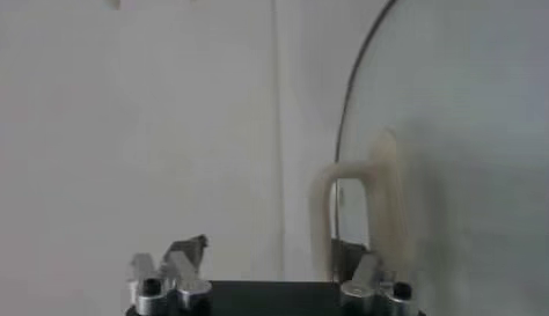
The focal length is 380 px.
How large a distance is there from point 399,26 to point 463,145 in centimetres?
9.0

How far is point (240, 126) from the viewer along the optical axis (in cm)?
60.1

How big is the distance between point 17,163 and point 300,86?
0.431 m

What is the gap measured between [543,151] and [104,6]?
0.595 m

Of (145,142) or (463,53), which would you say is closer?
(463,53)

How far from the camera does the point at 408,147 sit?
0.247 metres

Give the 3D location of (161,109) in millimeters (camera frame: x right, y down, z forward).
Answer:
(-175, -75, 580)

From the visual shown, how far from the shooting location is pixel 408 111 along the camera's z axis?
237 millimetres

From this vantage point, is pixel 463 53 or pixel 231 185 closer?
pixel 463 53

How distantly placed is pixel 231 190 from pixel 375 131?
1.174 feet

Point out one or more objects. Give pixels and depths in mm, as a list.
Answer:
- cream handle (357,210): 311 mm

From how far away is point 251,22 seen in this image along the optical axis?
0.604 m

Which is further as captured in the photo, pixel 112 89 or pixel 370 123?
pixel 112 89

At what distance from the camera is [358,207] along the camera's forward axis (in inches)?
12.15

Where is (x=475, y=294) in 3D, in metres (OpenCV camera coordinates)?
(0.097, 0.066, 0.190)

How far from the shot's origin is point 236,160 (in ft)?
1.969

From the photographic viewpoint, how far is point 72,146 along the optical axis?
1.824ft

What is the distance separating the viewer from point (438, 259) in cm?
21.7
